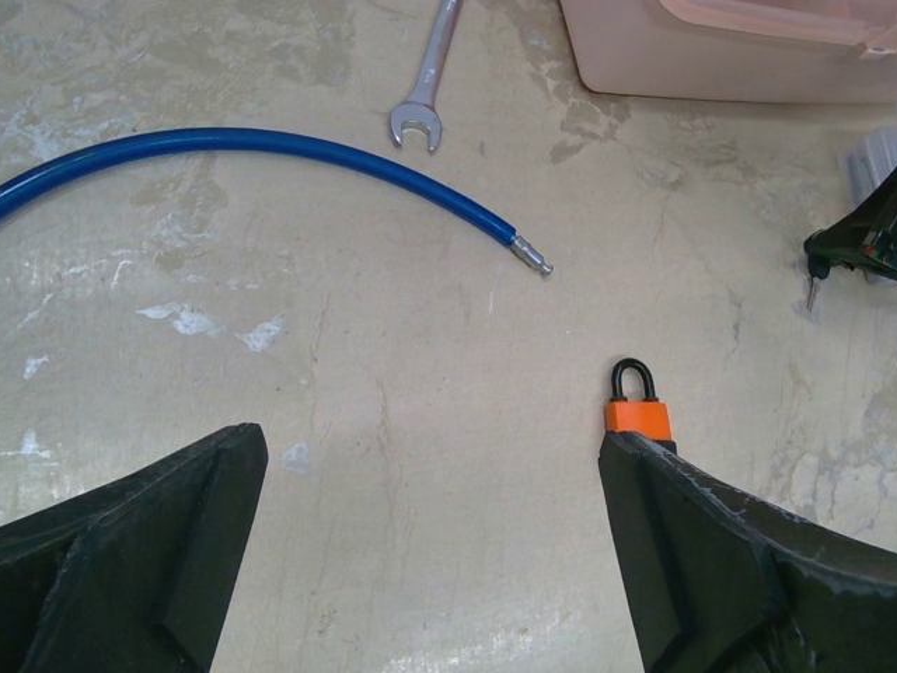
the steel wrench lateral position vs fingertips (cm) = left 2.2
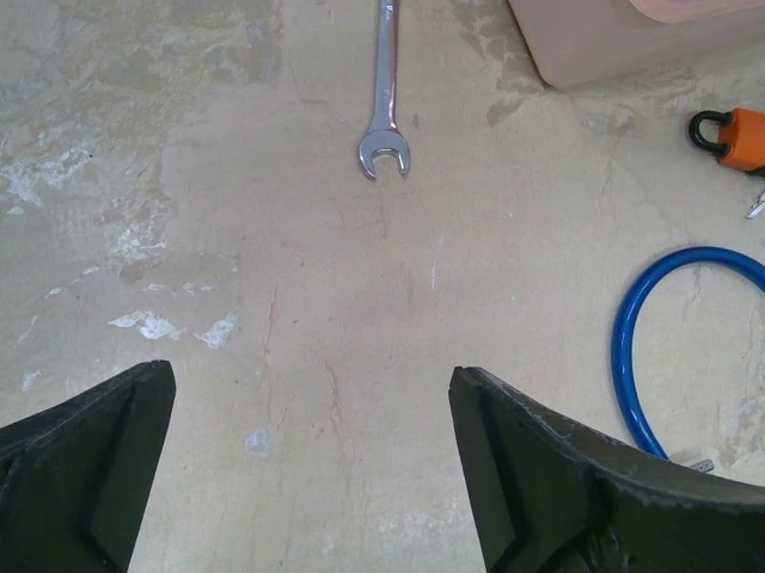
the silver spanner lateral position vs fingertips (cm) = right 3.9
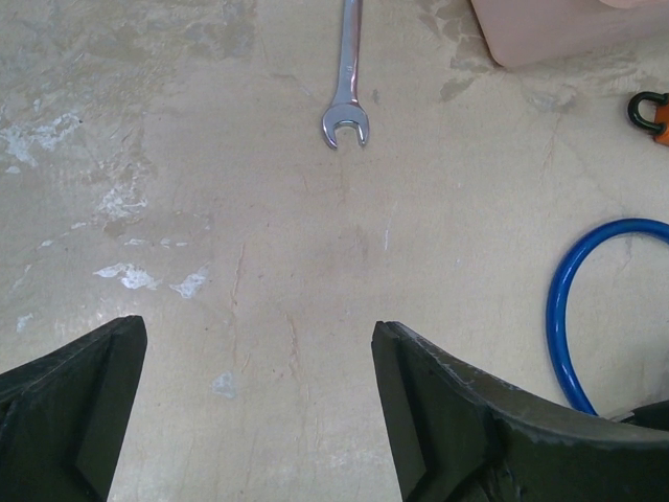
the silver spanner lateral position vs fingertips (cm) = right 5.4
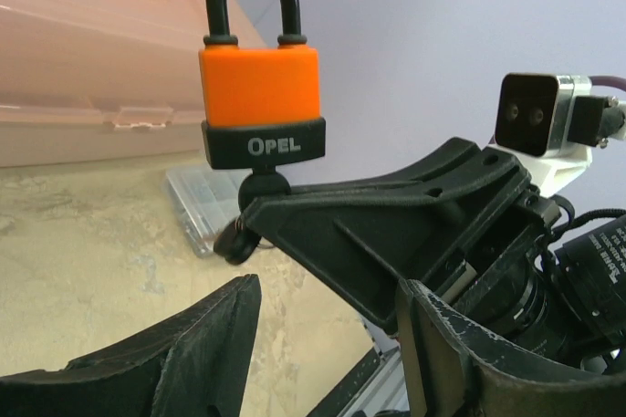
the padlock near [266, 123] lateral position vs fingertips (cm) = left 2.2
